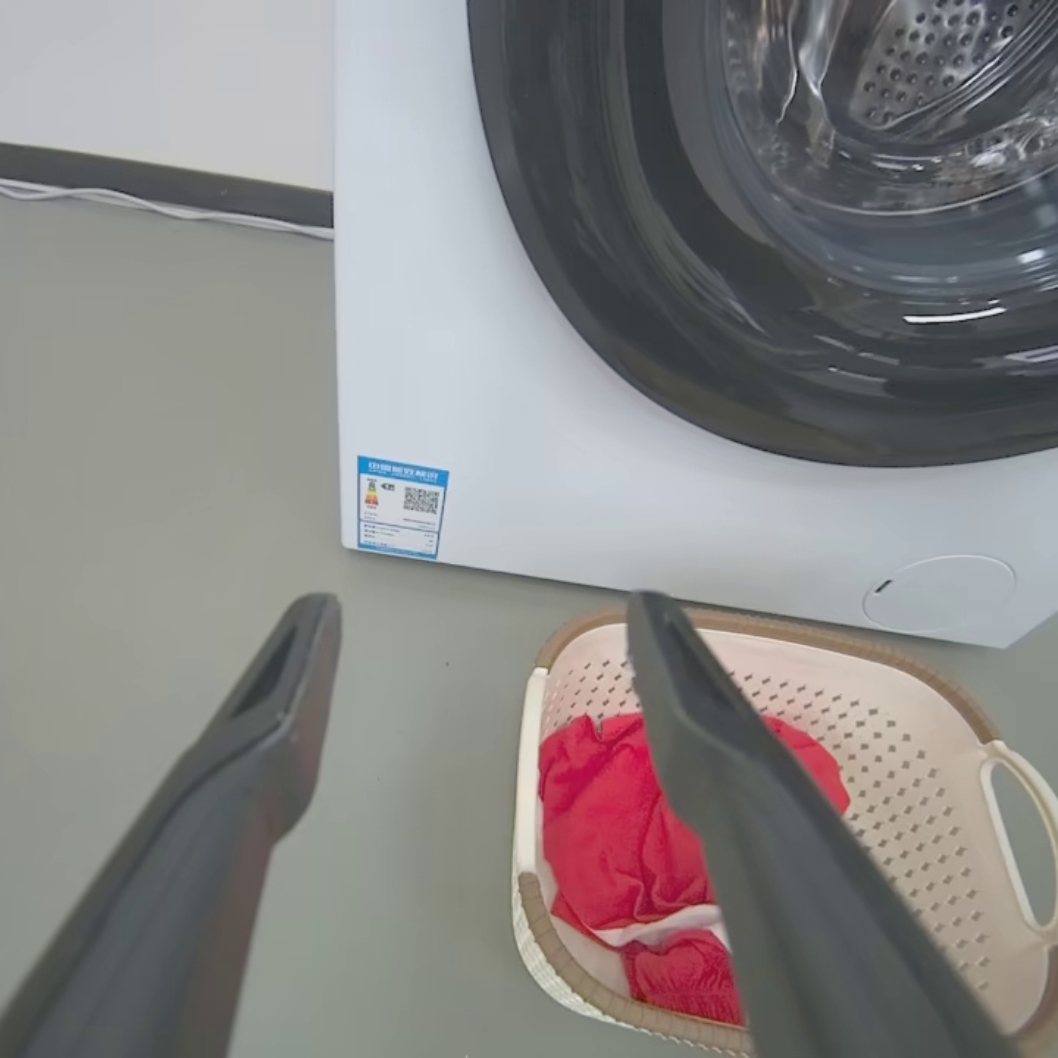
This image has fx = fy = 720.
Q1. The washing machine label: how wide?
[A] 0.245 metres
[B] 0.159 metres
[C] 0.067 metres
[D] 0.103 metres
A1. C

